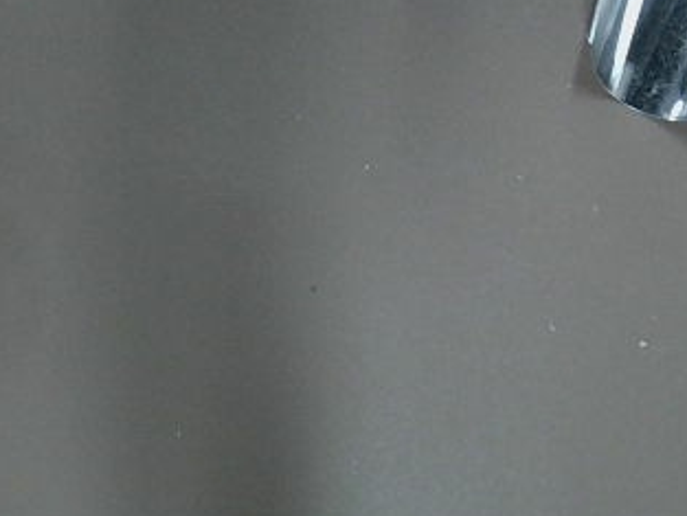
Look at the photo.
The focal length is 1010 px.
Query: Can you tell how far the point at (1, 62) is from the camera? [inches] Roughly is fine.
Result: ~18 inches
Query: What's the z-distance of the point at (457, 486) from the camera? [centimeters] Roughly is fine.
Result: ~45 centimeters
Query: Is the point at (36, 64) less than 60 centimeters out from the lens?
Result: yes
